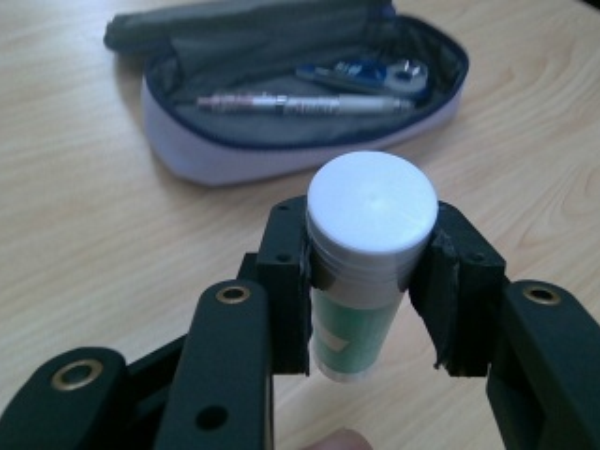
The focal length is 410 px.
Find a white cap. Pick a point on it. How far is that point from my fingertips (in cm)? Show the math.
Where the fingertips would meet: pixel (355, 252), depth ≈ 11.4 cm
White cap: pixel (370, 199), depth ≈ 9.2 cm
Ahead = object depth − fingertip depth = 9.2 − 11.4 = -2.2 cm
Right of the fingertips ≈ 0.2 cm
Down from the fingertips ≈ -1.3 cm
Straight-line distance = √(ahead² + right² + down²) = √((-2.2)² + 0.2² + (-1.3)²) = 2.6 cm
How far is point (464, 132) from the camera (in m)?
0.30
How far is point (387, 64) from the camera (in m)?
0.32
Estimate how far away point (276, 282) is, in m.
0.08
